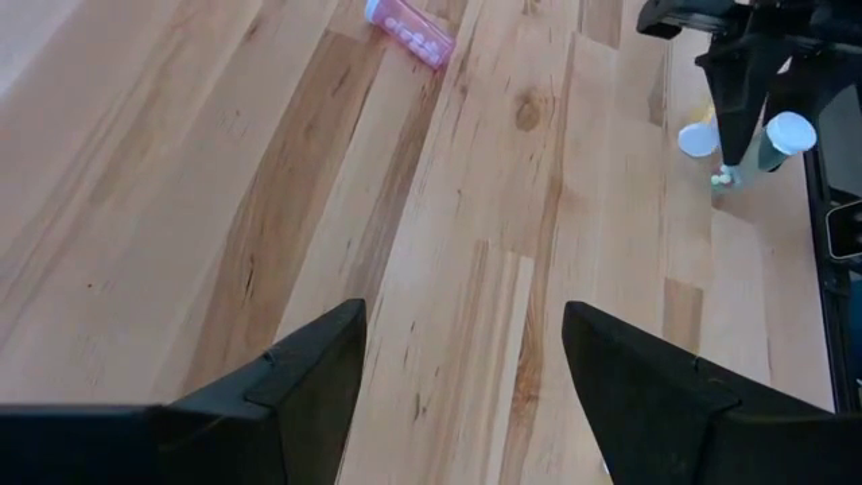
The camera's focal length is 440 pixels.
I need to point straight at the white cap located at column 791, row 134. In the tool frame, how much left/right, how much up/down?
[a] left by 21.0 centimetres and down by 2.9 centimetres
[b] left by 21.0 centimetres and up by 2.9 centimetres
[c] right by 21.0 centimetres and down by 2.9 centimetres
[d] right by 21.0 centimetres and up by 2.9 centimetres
d
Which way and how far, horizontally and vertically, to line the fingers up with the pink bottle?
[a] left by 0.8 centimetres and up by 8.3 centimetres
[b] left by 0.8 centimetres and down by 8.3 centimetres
a
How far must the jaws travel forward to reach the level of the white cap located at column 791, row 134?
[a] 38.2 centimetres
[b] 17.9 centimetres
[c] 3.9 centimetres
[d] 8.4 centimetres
b
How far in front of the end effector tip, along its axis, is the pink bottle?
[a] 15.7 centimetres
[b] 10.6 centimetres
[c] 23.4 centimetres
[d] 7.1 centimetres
c
